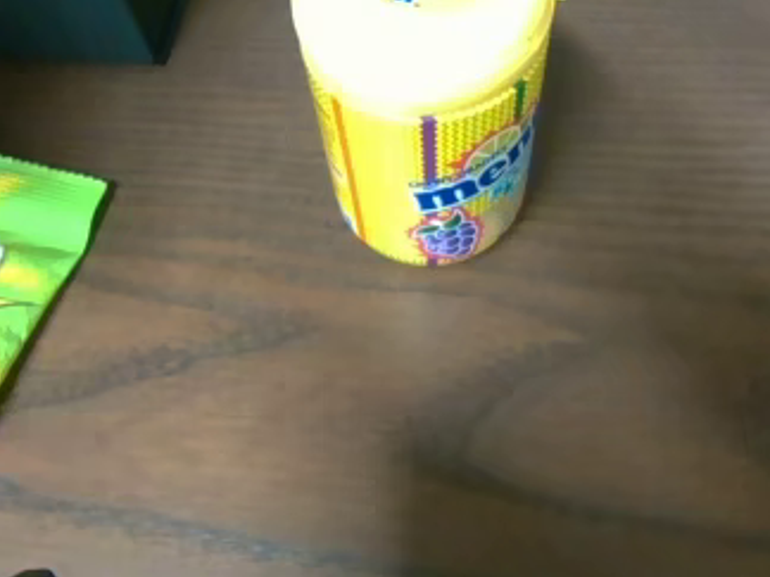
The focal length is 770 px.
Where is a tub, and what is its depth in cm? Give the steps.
Position in the image: (419, 86)
Opposite edges: (312, 93), (540, 93)
Span in pixels = 540 - 312 = 228 px
Physical span ≈ 5.0 cm
Depth = focal length · physical span / span in pixels = 770 · 5.0 / 228 = 16.9 cm
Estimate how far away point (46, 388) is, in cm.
22.0
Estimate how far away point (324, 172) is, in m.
0.24
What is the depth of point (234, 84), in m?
0.26
